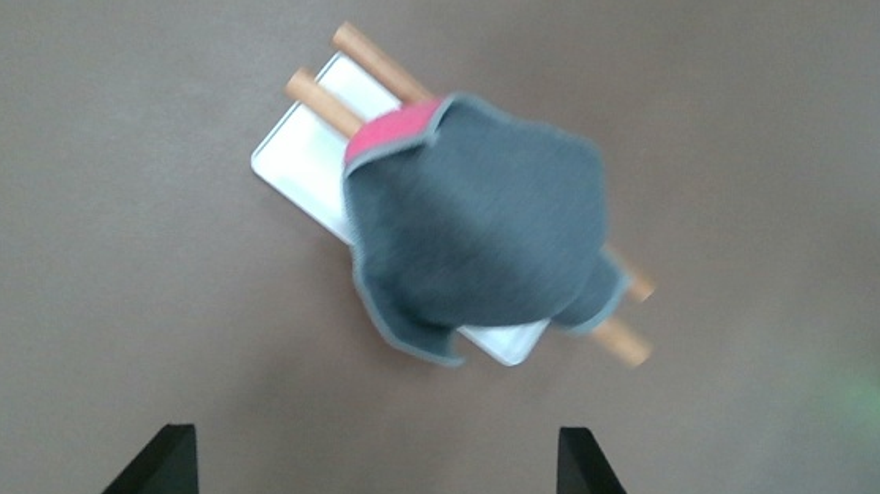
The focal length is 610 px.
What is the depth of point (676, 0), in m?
0.500
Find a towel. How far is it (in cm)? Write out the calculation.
Pixel: (476, 204)
Edges: (353, 252), (604, 197)
Apparent size = √((604 − 353)² + (252 − 197)²) = 257 px
True size ≈ 13.1 cm
Depth = focal length × true size ÷ apparent size = 610 × 13.1 ÷ 257 = 31.1 cm
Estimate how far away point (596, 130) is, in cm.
47.6
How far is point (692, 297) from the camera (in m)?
0.497
